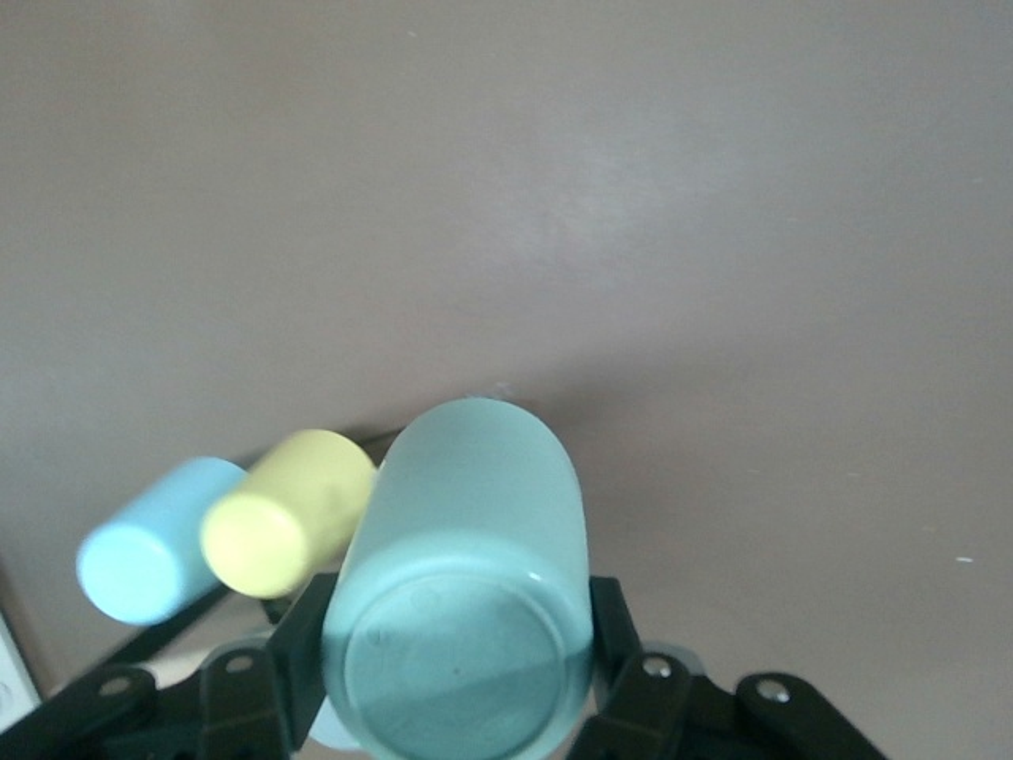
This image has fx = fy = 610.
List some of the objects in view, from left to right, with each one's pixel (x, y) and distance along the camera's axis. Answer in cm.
light blue plastic cup: [144, 564], 30.9 cm
yellow plastic cup: [299, 505], 31.4 cm
light blue plastic cup: [458, 626], 11.8 cm

